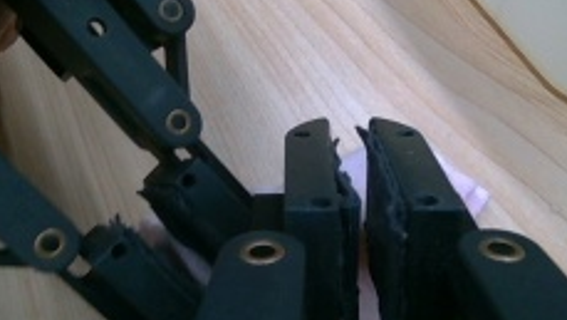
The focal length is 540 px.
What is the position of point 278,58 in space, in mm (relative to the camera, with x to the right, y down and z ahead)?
(-2, -38, 199)

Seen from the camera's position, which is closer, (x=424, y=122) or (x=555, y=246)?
(x=555, y=246)

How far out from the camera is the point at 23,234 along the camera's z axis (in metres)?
0.098

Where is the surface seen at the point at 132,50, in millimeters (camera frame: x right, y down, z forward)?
(-30, -22, 108)

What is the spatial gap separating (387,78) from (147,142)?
0.108 meters

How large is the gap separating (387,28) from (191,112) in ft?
0.401

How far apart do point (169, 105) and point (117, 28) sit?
0.060 feet

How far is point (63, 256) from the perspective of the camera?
10.2 centimetres

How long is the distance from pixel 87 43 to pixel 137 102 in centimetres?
1.5

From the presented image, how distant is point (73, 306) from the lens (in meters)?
0.147

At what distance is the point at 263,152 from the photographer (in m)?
0.176

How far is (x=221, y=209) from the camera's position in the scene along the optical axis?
112mm

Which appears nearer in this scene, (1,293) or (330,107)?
(1,293)

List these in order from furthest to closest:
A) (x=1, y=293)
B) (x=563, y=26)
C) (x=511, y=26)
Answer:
(x=511, y=26), (x=563, y=26), (x=1, y=293)

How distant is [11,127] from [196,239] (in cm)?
10.0

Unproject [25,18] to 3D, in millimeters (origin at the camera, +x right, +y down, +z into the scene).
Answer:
(-51, -28, 107)

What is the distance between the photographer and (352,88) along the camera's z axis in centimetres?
19.3

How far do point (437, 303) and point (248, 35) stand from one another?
152 mm

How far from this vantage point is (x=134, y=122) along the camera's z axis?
11.3 centimetres

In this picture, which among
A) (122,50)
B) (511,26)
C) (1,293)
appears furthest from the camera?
(511,26)

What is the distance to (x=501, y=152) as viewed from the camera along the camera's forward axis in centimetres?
18.0

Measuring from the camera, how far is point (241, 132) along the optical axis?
7.09 inches
